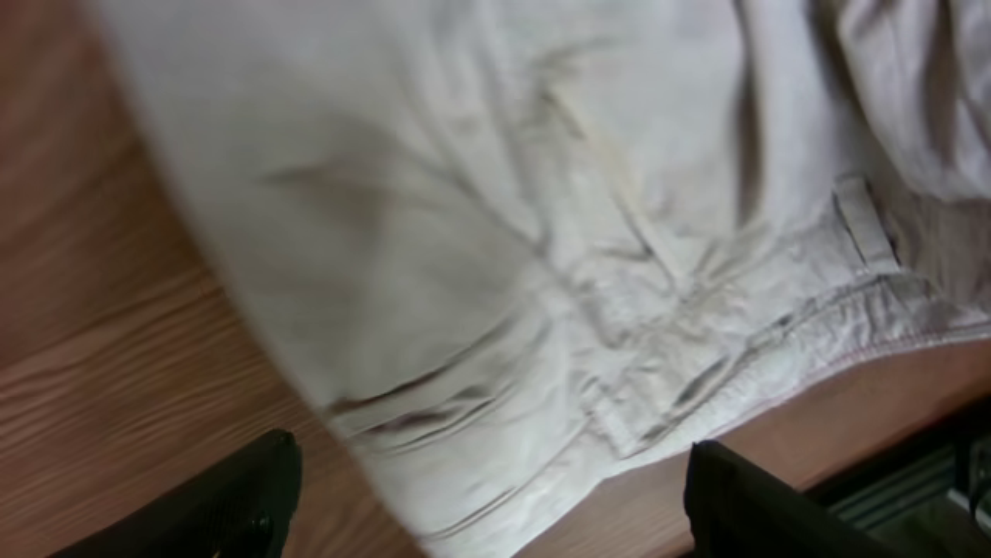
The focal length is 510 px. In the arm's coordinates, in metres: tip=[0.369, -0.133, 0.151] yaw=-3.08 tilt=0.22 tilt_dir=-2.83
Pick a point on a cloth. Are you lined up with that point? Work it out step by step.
Cloth: at (573, 217)
Going straight down, the gripper lands at: (425, 222)
Error right in the image ≈ 0.073 m
Error up in the image ≈ 0.000 m
Image right, in the arm's axes = (cos(yaw), sin(yaw)) = (cos(-3.08), sin(-3.08)) = (-0.998, -0.062)
Image up, in the arm's axes = (-sin(yaw), cos(yaw)) = (0.062, -0.998)
Move = error right · image right + error up · image up = 0.073 · (-0.998, -0.062) + 0.000 · (0.062, -0.998) = (-0.073, -0.005) m
New position = tip + move = (0.369, -0.133) + (-0.073, -0.005) = (0.296, -0.138) m
Distance to move = √((-0.073)² + (-0.005)²) = 0.073 m
Lined up (within 0.02 m)? 0.073 ≥ 0.02, so no
